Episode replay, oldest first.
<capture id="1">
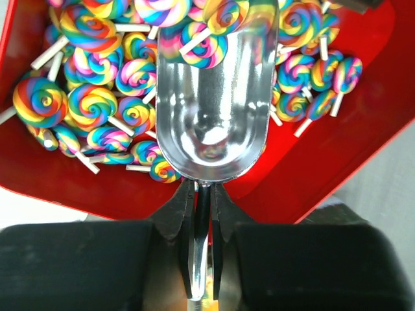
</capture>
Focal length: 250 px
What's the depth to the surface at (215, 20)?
10.2 centimetres
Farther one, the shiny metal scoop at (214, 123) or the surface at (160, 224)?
the shiny metal scoop at (214, 123)
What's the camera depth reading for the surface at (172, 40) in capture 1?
10.7 centimetres
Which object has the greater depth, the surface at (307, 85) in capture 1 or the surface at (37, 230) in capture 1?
the surface at (307, 85) in capture 1
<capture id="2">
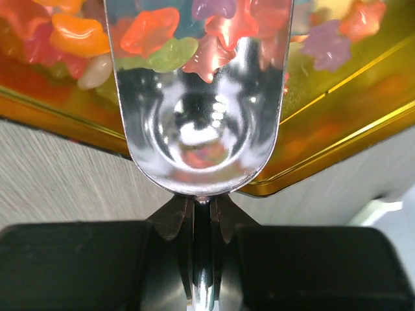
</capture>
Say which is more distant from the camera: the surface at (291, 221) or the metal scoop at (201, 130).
the surface at (291, 221)
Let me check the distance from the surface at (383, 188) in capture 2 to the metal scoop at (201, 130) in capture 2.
43.4 centimetres
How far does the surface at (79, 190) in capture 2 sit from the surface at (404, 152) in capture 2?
38.7 centimetres
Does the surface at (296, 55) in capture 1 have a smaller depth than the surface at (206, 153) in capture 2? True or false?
false
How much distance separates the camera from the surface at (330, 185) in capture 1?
17.1 centimetres
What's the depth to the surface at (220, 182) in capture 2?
10.0 centimetres
